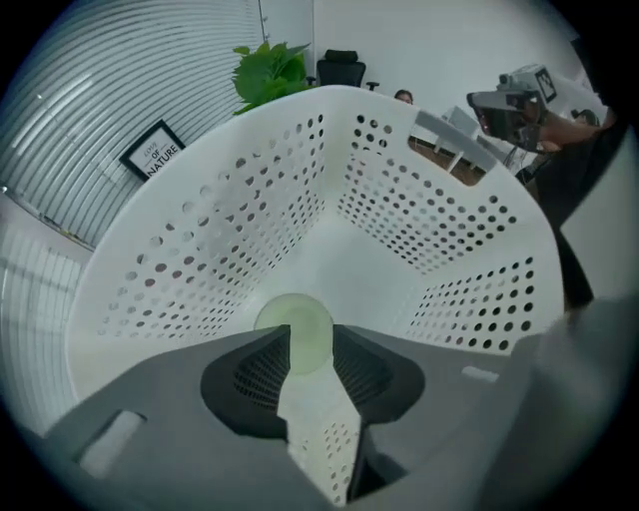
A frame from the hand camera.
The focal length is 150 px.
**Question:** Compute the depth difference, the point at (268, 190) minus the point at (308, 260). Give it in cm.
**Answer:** approx. -12.1 cm

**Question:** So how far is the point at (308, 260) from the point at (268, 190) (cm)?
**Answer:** approx. 14.5 cm

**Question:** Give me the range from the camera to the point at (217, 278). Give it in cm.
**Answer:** approx. 14.2 cm

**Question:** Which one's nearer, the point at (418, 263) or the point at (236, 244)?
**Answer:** the point at (236, 244)

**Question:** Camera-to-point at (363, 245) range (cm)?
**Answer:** approx. 26.0 cm

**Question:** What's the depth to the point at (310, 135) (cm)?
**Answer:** approx. 12.9 cm

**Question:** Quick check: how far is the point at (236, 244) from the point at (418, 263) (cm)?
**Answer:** approx. 26.1 cm

